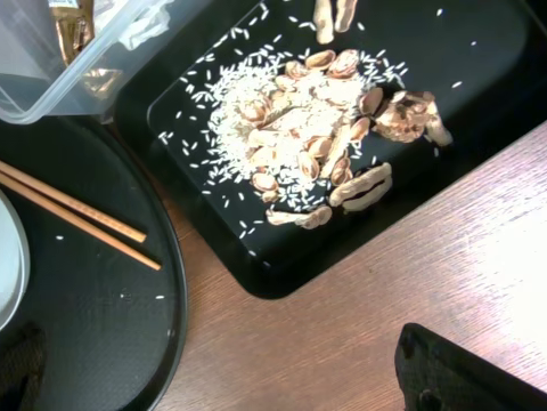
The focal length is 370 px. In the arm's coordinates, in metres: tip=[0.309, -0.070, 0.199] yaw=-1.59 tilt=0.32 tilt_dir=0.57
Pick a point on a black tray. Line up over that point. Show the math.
Black tray: pixel (514, 70)
Spot straight below the gripper: (266, 208)
Error right in the image ≈ 0.162 m
Error up in the image ≈ 0.101 m
Image right, in the arm's axes = (cos(yaw), sin(yaw)) = (cos(-1.59), sin(-1.59)) = (-0.019, -1.000)
Image up, in the arm's axes = (-sin(yaw), cos(yaw)) = (1.000, -0.019)
Move = error right × image right + error up × image up = 0.162 × (-0.019, -1.000) + 0.101 × (1.000, -0.019) = (0.098, -0.164) m
New position = tip + move = (0.309, -0.070) + (0.098, -0.164) = (0.407, -0.234) m
Length of the move = √(0.098² + (-0.164)²) = 0.191 m
Already lined up (within 0.02 m)? 0.191 ≥ 0.02, so no
